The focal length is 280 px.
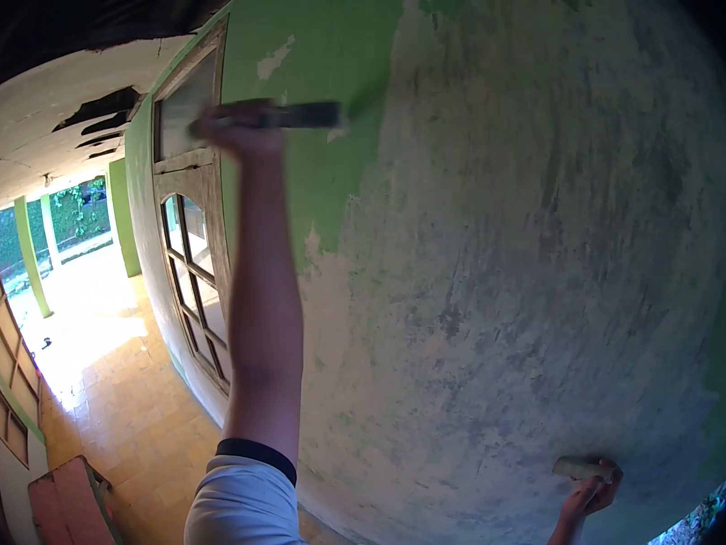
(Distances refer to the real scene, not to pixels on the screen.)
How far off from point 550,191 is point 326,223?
29.0 cm

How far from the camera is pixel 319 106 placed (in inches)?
12.14

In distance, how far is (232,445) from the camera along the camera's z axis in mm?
208

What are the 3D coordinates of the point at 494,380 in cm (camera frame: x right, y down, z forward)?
(16.7, 13.4, 30.4)

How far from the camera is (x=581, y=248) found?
0.206m

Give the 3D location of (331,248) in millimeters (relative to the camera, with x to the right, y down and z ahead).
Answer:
(-46, -34, 401)

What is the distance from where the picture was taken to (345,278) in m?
0.404

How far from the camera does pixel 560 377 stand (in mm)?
248

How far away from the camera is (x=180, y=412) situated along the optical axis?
181.3cm

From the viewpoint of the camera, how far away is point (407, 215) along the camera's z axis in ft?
1.027

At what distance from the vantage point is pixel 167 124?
78.3cm

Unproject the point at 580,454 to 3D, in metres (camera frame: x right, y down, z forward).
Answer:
(0.310, 0.249, 0.236)

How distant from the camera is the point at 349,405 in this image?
20.09 inches

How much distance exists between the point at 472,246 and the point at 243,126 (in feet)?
0.962

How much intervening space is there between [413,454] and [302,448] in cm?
50.2

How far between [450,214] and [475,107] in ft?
0.391

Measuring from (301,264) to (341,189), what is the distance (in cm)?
15.4
